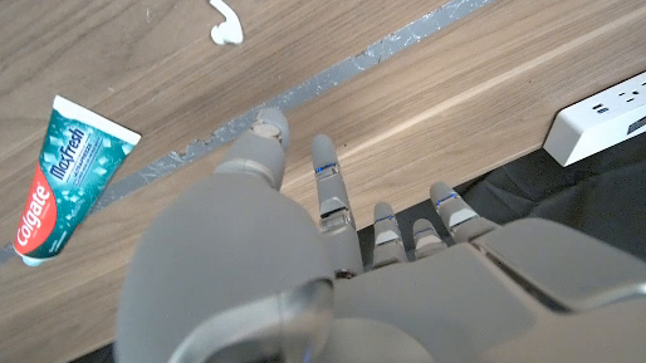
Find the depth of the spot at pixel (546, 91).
36.3 centimetres
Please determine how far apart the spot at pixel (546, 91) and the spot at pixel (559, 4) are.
11.1 centimetres
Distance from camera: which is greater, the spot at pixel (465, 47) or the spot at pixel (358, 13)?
the spot at pixel (465, 47)
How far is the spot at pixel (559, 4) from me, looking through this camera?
28.2 centimetres
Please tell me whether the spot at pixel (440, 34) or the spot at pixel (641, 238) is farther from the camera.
the spot at pixel (641, 238)
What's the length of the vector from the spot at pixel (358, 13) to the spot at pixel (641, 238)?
44.2 centimetres
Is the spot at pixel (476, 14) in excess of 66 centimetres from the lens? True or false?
false
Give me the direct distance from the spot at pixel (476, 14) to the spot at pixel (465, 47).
2.8 centimetres
